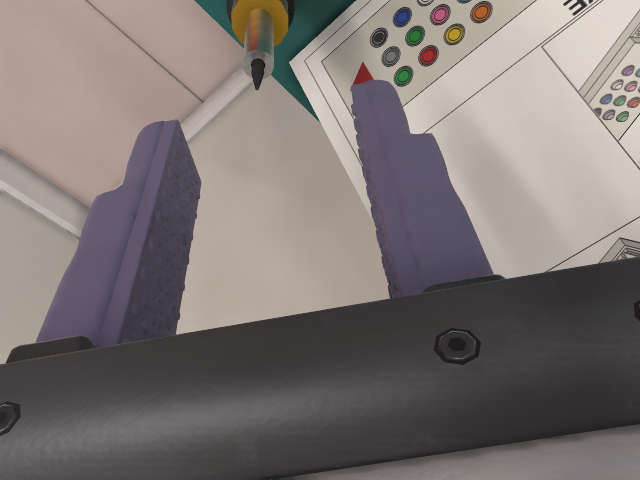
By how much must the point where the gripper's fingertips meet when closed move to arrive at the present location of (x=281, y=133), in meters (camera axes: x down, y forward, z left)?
(-0.130, 0.706, 0.044)

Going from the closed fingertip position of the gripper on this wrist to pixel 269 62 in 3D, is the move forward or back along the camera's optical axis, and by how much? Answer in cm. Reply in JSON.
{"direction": "forward", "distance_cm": 3.0}

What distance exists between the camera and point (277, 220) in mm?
705

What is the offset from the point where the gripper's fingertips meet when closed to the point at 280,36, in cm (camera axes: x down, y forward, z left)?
(-4.8, 6.4, 0.2)

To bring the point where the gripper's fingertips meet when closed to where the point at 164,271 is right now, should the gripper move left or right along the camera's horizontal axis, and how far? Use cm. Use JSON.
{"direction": "left", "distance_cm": 1.8}

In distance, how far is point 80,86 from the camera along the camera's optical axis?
1180 mm

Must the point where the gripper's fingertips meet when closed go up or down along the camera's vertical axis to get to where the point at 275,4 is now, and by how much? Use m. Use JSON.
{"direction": "up", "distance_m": 0.057}

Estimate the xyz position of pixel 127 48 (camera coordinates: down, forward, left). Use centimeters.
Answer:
(-37.5, 113.7, 37.7)

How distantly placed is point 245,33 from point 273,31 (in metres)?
0.019

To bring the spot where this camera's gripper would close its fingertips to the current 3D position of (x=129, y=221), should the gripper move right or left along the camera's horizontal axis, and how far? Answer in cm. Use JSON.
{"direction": "left", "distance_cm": 2.4}

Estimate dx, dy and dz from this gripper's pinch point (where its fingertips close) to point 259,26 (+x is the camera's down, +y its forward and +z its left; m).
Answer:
(-0.044, 0.043, 0.008)

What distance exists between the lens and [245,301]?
0.646 meters

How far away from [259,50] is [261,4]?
39 millimetres

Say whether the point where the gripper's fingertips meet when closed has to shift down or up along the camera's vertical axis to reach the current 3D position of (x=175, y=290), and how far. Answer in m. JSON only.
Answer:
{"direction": "down", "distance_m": 0.037}

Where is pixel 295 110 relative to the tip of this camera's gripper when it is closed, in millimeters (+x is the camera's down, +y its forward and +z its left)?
(-167, 720, 24)

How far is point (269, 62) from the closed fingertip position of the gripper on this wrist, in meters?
0.041

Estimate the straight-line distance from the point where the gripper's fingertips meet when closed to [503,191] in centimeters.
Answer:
14.6

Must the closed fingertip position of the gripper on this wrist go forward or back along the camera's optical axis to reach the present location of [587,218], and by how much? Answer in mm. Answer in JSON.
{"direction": "forward", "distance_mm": 90}

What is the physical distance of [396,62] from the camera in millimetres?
303
